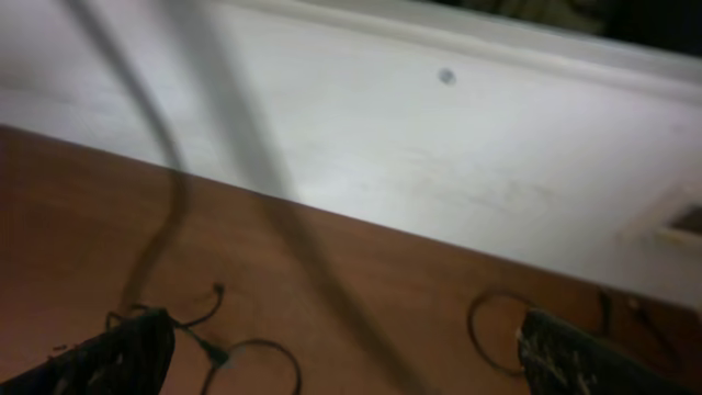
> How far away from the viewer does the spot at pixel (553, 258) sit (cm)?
65.0 cm from the camera.
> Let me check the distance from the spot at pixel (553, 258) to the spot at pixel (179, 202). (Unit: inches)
About 28.0 in, straight-line.
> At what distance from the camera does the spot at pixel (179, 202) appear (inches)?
26.9 in, roughly.
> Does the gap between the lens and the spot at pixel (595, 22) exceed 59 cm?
no
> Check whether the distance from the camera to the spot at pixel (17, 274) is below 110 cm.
yes
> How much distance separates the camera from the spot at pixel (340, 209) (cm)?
It's about 69.5 cm away.
